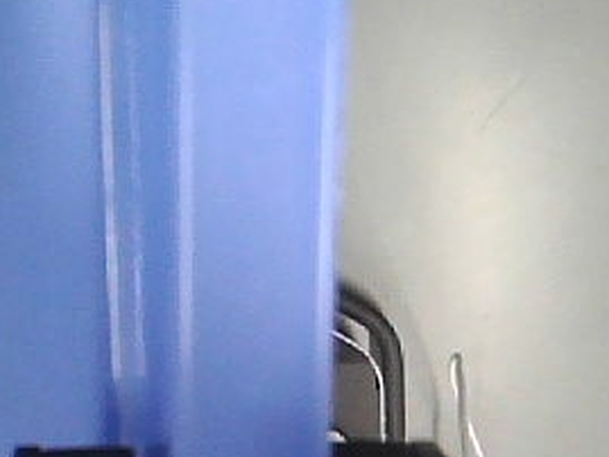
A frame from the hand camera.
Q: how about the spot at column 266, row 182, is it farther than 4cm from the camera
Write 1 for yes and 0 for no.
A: 1
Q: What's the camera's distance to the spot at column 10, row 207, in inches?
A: Looks like 8.0in.
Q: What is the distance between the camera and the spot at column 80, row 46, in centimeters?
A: I'd say 19.5cm.
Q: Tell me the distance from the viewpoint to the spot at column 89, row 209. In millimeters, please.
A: Estimated at 200mm.
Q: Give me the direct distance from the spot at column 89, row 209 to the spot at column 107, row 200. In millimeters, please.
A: 5mm or so.
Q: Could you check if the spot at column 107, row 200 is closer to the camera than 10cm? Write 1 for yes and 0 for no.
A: 0
